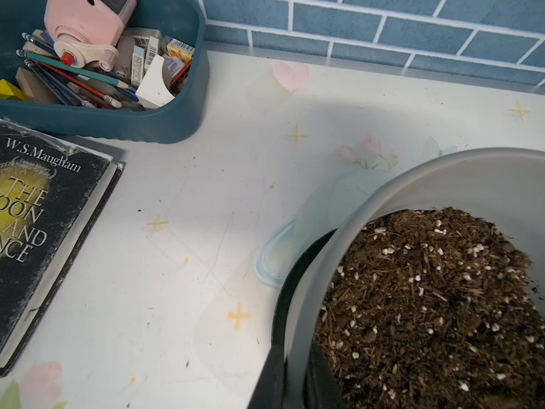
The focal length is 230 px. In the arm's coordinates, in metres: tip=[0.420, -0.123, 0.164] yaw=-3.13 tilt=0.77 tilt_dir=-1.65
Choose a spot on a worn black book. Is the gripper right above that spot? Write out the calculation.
Worn black book: at (44, 181)
Going straight down, the gripper lands at: (295, 348)
Offset right in the image ≈ -0.257 m
Offset up in the image ≈ 0.130 m
Image right, in the arm's axes = (cos(yaw), sin(yaw)) = (cos(-3.13), sin(-3.13)) = (-1.000, -0.012)
Image up, in the arm's axes = (-sin(yaw), cos(yaw)) = (0.012, -1.000)
Move = offset right * image right + offset up * image up = -0.257 * (-1.000, -0.012) + 0.130 * (0.012, -1.000) = (0.259, -0.127) m
New position = tip + move = (0.420, -0.123) + (0.259, -0.127) = (0.679, -0.250) m
Length of the move = sqrt(0.259^2 + (-0.127)^2) = 0.288 m
Lined up (within 0.02 m)? 0.288 >= 0.02, so no
